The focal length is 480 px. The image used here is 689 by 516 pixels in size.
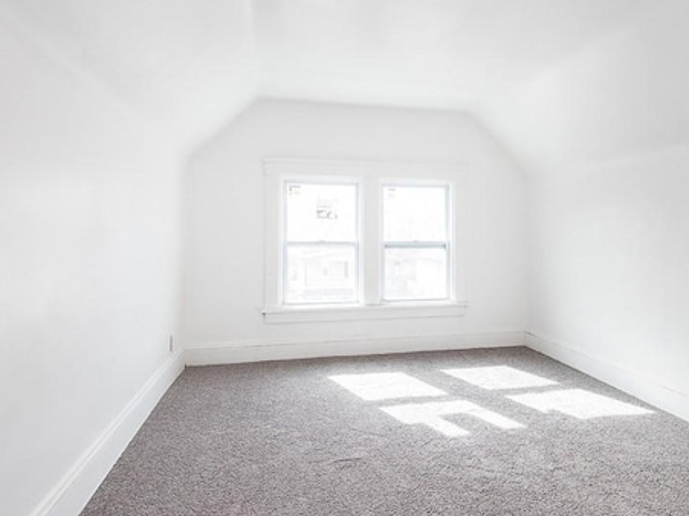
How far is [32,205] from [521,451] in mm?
2455

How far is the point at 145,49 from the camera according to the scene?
2230 millimetres

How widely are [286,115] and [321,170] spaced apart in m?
0.59

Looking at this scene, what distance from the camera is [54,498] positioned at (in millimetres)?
1918

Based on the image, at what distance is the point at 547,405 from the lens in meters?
3.16

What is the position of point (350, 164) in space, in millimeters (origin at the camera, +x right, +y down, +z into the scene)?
(70, -895, 4517)

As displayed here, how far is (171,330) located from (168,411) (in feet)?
2.62

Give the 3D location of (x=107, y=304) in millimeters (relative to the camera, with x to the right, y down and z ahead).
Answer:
(-1143, 222, 2480)

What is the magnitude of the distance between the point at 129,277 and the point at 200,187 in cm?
174

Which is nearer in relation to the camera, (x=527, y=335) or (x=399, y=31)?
(x=399, y=31)

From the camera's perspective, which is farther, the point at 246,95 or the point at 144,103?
the point at 246,95

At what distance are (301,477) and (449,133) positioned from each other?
3470 millimetres

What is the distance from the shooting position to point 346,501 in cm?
212

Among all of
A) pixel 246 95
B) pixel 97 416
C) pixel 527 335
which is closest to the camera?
pixel 97 416

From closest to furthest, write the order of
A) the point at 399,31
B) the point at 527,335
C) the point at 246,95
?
the point at 399,31, the point at 246,95, the point at 527,335

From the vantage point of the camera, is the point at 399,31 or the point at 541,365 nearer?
the point at 399,31

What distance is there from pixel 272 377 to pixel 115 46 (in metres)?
2.67

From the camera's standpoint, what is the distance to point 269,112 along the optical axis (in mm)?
4410

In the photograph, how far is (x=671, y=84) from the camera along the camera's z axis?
2.48m

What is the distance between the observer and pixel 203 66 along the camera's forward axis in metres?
2.84

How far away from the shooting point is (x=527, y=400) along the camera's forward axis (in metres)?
3.26

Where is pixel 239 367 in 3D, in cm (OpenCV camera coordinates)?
(-89, 94, 430)

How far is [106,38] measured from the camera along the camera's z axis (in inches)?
77.4
